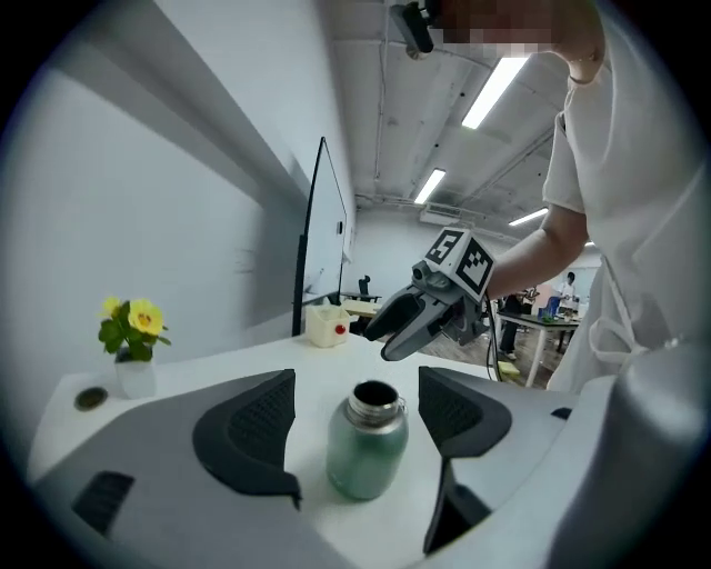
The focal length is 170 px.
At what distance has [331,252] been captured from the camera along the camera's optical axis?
1.333 meters

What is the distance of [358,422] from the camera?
10.4cm

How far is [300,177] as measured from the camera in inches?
35.07

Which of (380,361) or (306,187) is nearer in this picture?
(380,361)

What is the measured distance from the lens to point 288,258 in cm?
123.1

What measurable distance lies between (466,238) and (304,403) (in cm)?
33.8

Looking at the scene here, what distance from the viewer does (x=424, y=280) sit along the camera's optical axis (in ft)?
0.752

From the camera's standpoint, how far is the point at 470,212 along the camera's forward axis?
12.393 feet

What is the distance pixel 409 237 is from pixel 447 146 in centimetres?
273.4

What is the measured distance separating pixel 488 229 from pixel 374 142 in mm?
4062

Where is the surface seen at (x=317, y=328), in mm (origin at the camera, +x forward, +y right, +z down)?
(491, -115, 131)

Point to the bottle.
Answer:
(367, 445)

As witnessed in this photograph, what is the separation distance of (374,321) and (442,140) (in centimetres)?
335.8

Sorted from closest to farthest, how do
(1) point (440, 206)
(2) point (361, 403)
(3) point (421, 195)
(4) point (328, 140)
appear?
(2) point (361, 403)
(4) point (328, 140)
(3) point (421, 195)
(1) point (440, 206)

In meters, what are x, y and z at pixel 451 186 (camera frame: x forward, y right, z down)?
(3.286, 2.264, -2.334)

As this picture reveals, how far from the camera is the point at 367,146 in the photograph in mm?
2323

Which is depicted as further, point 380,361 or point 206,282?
point 206,282

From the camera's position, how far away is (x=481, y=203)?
3.557 meters
